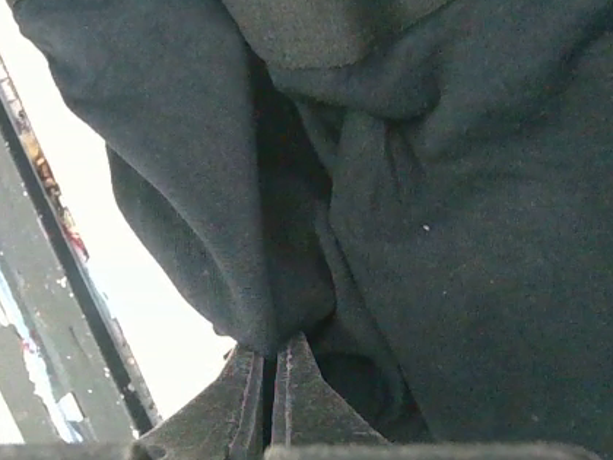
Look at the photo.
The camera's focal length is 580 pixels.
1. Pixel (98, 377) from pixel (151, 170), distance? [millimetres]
199
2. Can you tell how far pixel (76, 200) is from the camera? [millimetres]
268
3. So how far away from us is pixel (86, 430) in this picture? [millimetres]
322
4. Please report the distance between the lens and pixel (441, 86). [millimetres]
148
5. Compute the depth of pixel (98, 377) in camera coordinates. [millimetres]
302
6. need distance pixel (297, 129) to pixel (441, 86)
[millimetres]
43
